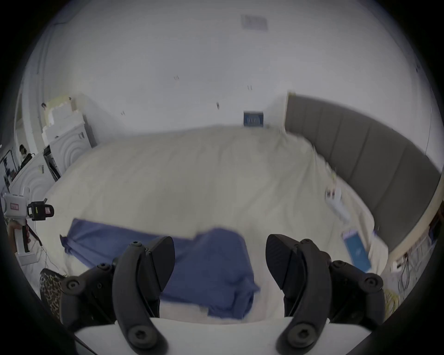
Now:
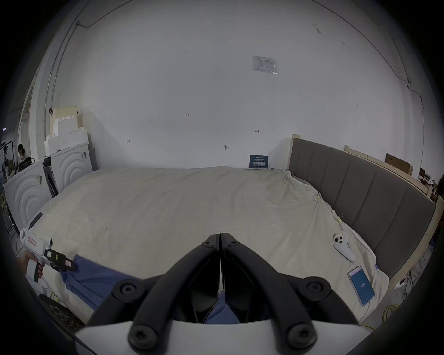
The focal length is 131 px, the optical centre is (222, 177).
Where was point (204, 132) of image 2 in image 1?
[195, 92]
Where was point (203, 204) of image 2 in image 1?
[191, 157]
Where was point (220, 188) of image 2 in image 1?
[210, 143]
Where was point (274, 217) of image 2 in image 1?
[262, 166]
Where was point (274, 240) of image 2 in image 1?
[258, 187]
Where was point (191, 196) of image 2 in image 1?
[181, 151]
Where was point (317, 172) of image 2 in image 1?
[311, 126]
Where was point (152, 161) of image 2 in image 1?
[146, 128]
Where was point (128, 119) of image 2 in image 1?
[119, 93]
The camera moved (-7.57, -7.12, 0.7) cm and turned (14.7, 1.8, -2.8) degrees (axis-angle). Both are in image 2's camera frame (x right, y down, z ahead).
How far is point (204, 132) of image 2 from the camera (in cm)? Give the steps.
Match in image 1: (195, 92)
Lens distortion: too large to triangulate
Depth ~ 107.5 cm
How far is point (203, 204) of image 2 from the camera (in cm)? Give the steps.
Match in image 1: (191, 157)
Lens distortion: small
Without the rotation = (191, 157) rotated by (-14.7, -1.8, 2.8) degrees = (187, 189)
Shift in x = 187 - 203 = -16 px
Pixels from centre = 187 - 222 = -35 px
Depth = (focal length * move right - pixels from centre * move ahead) / shift = (131 * (-7.57) - (-35) * 0.7) / (-16) = (-991.67 - (-24.5)) / (-16) = -967.17 / (-16) = 60.4 cm
